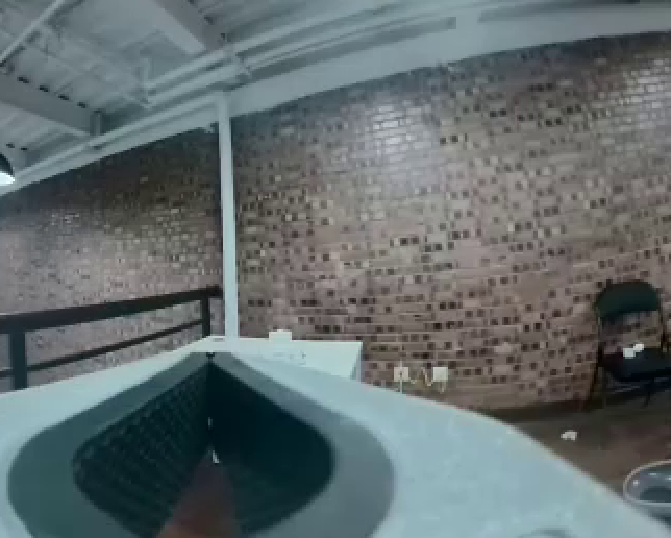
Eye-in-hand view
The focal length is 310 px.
depth reading for the spot at (390, 101) (feet)	6.9
greater camera distance (the spot at (274, 107), the spot at (246, 44))	spot at (274, 107)
the spot at (290, 82) distance from lens (feet)	7.2
the spot at (224, 128) distance to camera (feet)	7.0
depth at the spot at (96, 205) (feet)	8.4
